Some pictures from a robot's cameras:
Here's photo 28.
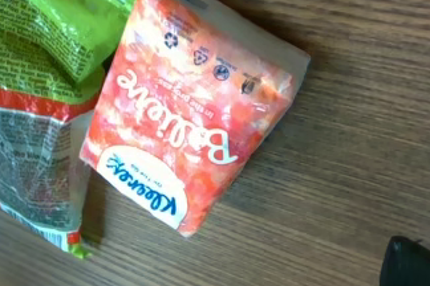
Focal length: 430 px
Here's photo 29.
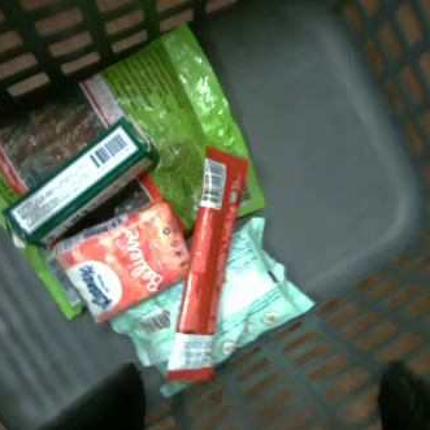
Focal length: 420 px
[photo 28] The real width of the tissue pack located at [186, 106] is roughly 5.2 centimetres.
